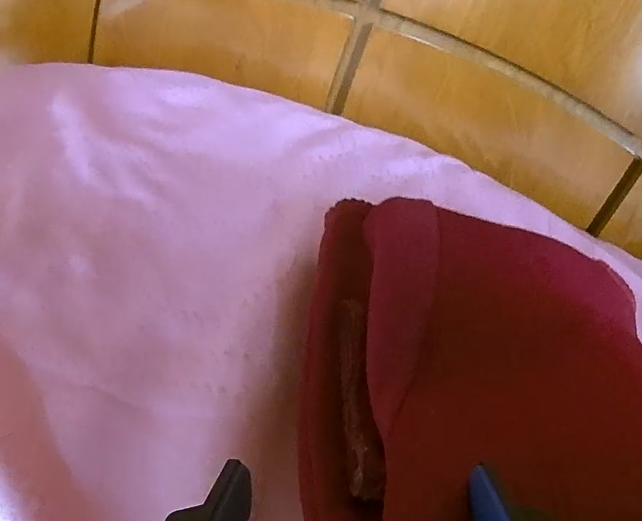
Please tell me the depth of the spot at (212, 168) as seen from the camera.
35.3 cm

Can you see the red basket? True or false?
False

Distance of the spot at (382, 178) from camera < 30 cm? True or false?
False

